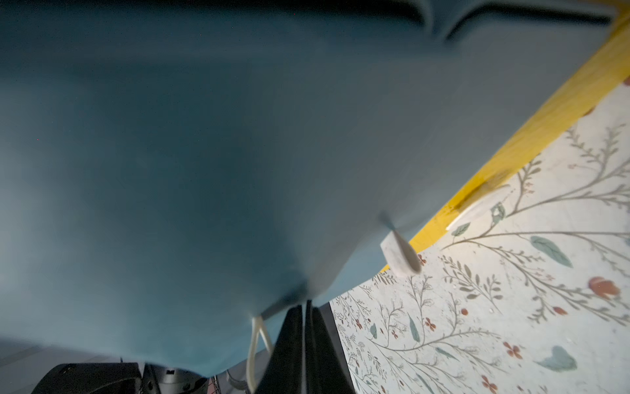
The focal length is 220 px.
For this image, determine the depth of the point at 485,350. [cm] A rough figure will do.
20 cm

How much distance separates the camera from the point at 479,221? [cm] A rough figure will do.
18 cm

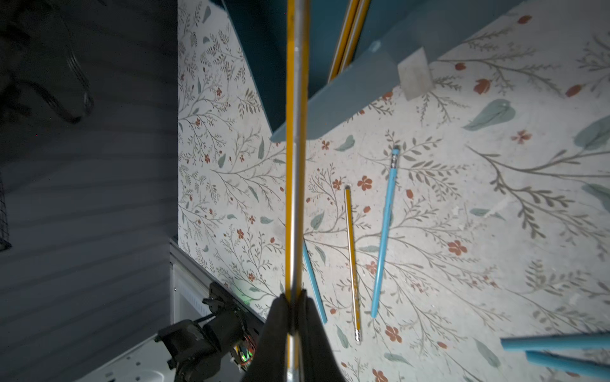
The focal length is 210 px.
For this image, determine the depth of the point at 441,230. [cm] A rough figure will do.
21 cm

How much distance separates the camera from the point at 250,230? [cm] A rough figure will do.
39 cm

